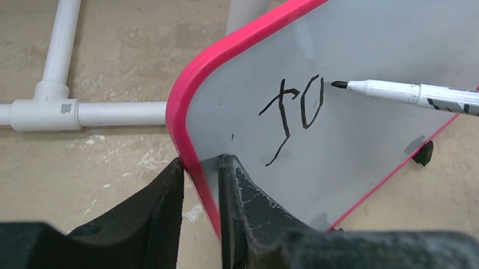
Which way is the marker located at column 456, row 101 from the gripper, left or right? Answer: Right.
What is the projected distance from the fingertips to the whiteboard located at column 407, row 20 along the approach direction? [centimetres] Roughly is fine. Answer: 7 centimetres.
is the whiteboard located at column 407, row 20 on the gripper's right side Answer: Yes.
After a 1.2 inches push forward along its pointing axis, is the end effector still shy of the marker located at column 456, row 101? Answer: No.
